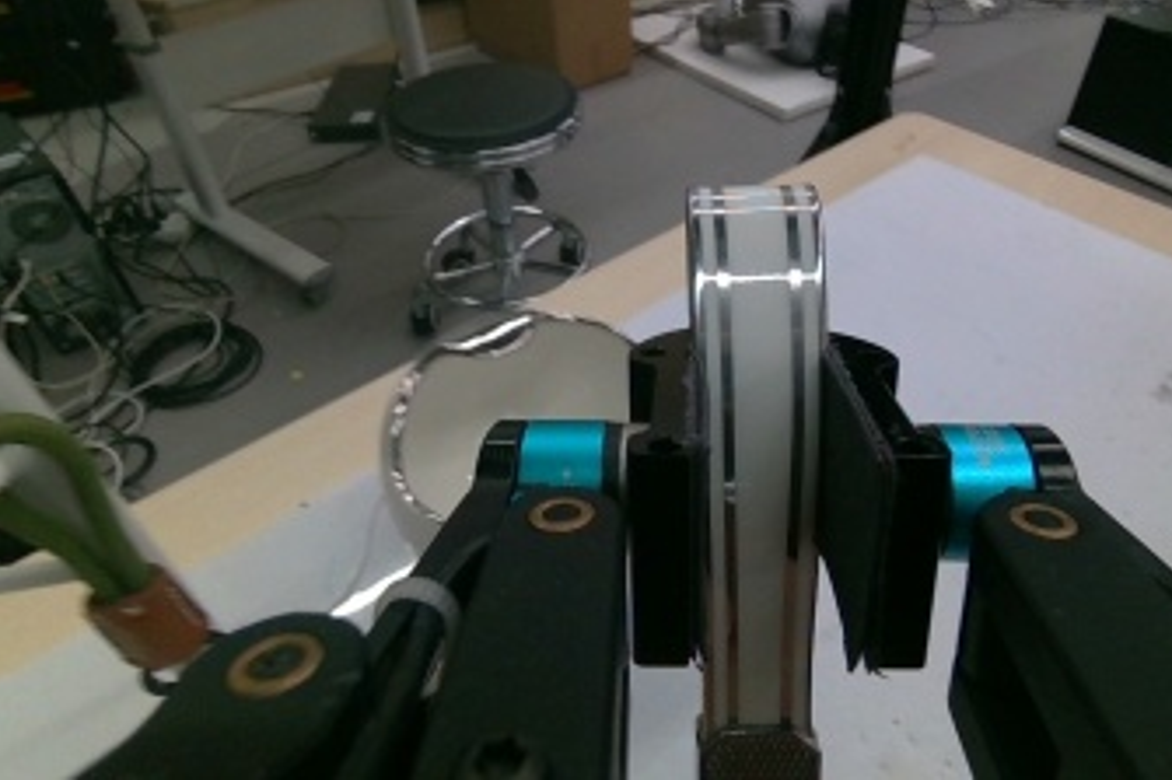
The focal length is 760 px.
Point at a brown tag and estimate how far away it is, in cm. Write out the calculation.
Location: (155, 620)
Endpoints: (119, 648), (182, 593)
Size in pixels = sqrt((182 - 119)^2 + (648 - 593)^2) = 84 px
Actual size ≈ 2.4 cm
Distance = focal length * actual size / size in pixels = 760 * 2.4 / 84 = 21.7 cm
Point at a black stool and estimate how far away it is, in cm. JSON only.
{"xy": [477, 117], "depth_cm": 119.0}
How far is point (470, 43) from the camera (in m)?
2.582
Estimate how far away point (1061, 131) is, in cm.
210.2
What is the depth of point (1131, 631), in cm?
5.6
